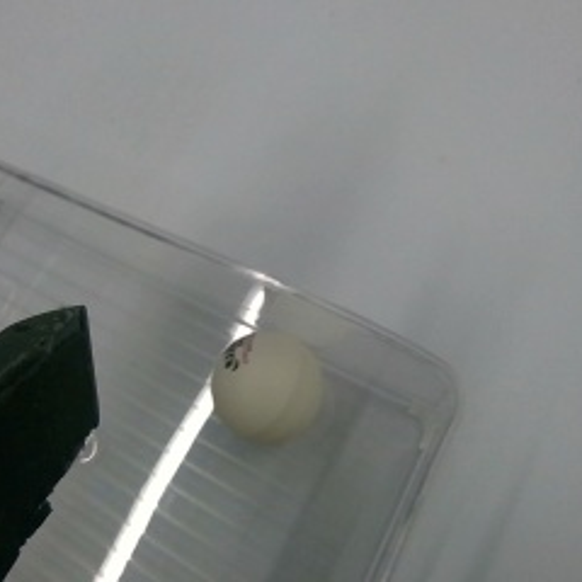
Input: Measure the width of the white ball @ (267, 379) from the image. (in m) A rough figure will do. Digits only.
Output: 0.04
